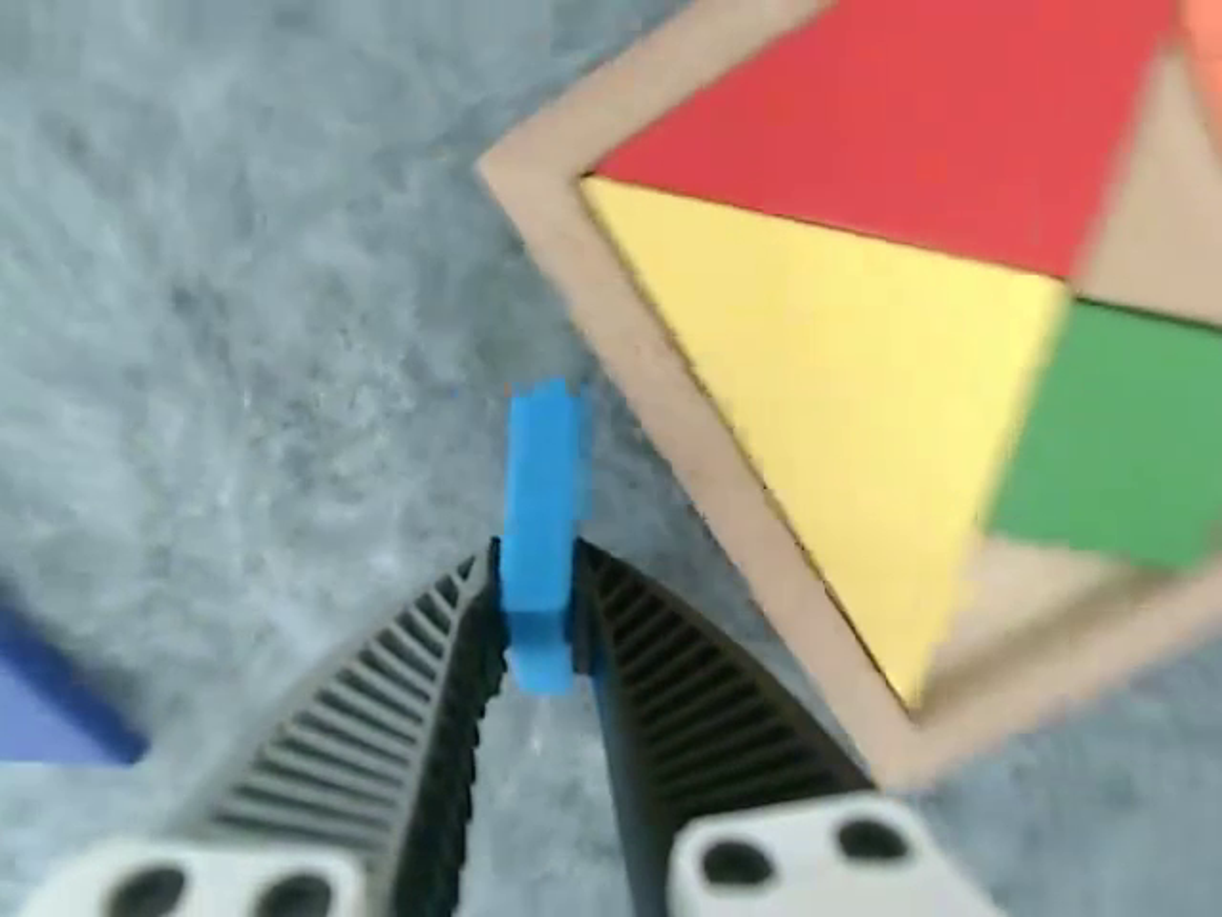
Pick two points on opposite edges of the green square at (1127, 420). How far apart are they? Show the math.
Actual size ~ 3.3 cm
Endpoints: (1101, 550), (1149, 316)
Size in pixels = sqrt((1149 - 1101)**2 + (550 - 316)**2) = 239 px
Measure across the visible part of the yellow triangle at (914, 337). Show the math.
Actual size ~ 4.0 cm
Endpoints: (742, 446), (1018, 273)
Size in pixels = sqrt((1018 - 742)**2 + (446 - 273)**2) = 326 px
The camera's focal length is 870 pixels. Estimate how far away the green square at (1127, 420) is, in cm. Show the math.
Depth = focal length * actual size / size in pixels = 870 * 3.3 / 239 = 12.0 cm
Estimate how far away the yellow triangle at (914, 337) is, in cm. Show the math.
Depth = focal length * actual size / size in pixels = 870 * 4.0 / 326 = 10.7 cm
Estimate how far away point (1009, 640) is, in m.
0.130
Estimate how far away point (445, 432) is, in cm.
12.2
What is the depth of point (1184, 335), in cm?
11.2
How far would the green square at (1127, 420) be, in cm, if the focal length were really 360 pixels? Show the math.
Depth = focal length * actual size / size in pixels = 360 * 3.3 / 239 = 5.0 cm
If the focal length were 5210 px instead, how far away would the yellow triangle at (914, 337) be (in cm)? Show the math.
Depth = focal length * actual size / size in pixels = 5210 * 4.0 / 326 = 63.9 cm
